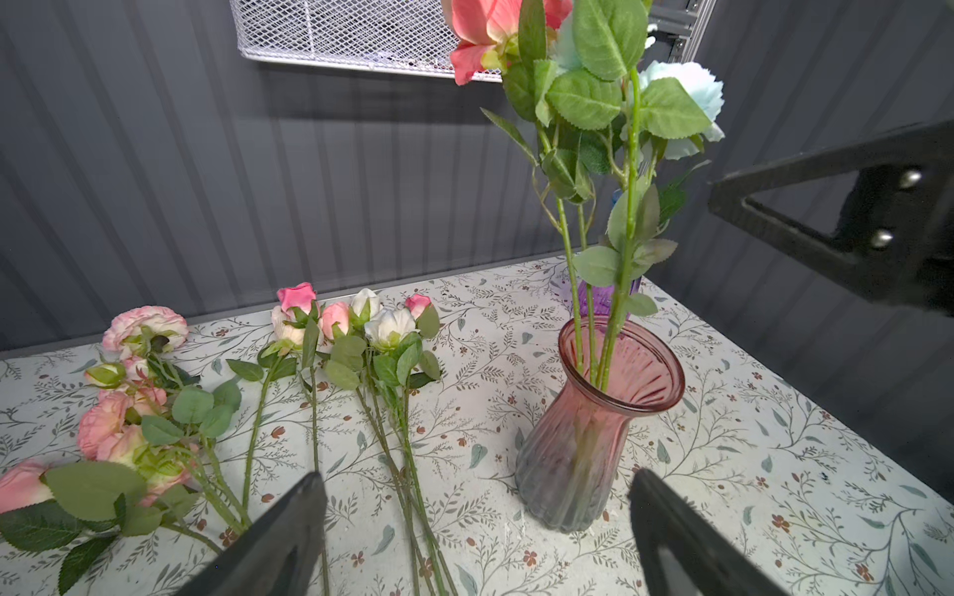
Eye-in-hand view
If the end effector wanted to touch the stem at (184, 530), how should it shift along each of its own axes? 278 mm to the left; 240 mm down; 134 mm forward.
Tell the distance of the fingers tips to the white bloom at (385, 330). 414 mm.
In this wrist-cam shot, is the pink vase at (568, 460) on the left or the right side of the fingers? Right.
